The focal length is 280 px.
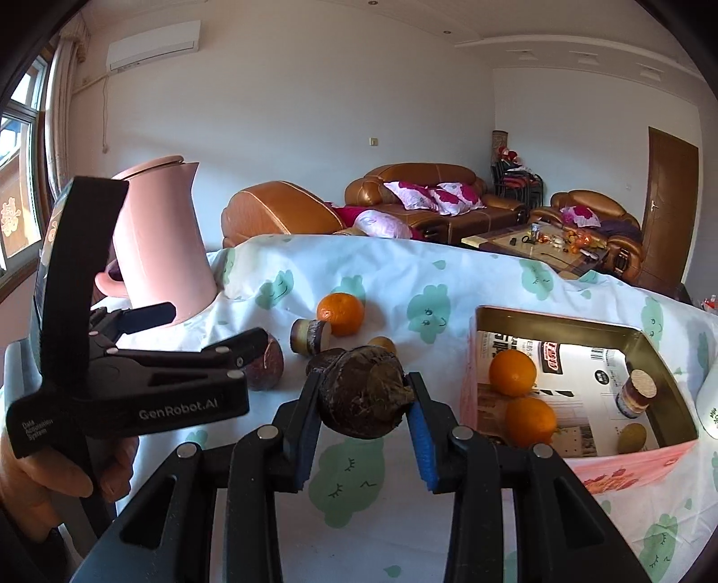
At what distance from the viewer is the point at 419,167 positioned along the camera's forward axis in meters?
2.708

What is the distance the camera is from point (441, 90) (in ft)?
8.682

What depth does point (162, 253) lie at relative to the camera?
27.8 cm

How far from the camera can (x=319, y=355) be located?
0.728ft

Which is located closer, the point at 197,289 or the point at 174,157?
the point at 174,157

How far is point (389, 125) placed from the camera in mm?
2513

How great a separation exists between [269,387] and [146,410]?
0.132 m

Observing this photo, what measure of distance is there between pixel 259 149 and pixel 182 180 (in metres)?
2.124

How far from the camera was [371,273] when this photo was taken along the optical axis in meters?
0.310

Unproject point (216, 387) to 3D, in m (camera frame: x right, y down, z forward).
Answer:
(-0.059, 0.032, 0.098)

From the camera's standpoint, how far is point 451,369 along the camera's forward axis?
0.751 ft

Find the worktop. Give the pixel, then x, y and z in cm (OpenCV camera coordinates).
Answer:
(448, 278), at (9.0, -3.1, 27.7)

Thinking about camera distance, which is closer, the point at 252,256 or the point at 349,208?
the point at 252,256

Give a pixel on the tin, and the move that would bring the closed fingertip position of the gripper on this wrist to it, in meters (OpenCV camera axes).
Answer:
[557, 321], offset (0.180, -0.025, 0.081)

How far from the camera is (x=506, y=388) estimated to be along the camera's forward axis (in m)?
0.184

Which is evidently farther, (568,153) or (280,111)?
(568,153)

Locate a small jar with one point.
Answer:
[637, 395]

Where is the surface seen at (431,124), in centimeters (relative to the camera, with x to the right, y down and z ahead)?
(86.6, -229.8, 279.6)

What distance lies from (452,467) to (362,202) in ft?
8.350

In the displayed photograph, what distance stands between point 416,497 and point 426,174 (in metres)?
3.112
